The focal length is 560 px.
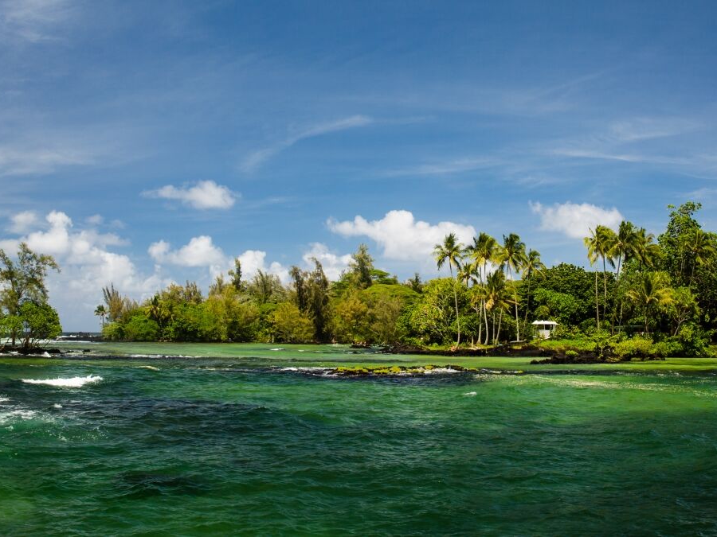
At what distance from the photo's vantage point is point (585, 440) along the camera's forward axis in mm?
19205

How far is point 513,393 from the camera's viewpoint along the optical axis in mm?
30869

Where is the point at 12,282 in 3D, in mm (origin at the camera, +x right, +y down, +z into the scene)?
(-38728, 1522, 61766)

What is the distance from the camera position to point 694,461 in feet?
53.6

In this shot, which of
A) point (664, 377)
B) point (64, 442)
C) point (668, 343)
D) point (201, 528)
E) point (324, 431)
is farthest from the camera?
point (668, 343)

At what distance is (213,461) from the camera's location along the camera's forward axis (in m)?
15.6

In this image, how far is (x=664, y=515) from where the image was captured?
1175 cm

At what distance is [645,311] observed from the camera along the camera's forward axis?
7070 cm

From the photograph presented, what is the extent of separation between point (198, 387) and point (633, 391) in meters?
24.7

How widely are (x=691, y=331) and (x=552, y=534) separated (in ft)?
216

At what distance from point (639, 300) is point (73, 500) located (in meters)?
70.8

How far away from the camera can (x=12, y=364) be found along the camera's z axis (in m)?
43.8

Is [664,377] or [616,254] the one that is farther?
[616,254]

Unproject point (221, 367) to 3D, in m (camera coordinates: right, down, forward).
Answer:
(-11.77, 8.51, 47.99)

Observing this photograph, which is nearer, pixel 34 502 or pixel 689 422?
pixel 34 502

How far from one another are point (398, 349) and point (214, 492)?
65939 millimetres

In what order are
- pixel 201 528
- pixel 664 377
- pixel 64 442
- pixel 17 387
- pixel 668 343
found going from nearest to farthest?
pixel 201 528 < pixel 64 442 < pixel 17 387 < pixel 664 377 < pixel 668 343

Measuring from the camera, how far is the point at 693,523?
11.3 meters

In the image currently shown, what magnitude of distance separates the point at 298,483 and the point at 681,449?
12.2 metres

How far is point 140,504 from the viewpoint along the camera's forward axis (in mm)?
11882

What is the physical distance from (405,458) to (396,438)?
287 cm

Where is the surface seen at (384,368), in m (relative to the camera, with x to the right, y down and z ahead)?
(2.04, 7.97, 44.57)

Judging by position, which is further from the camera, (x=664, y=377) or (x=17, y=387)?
(x=664, y=377)
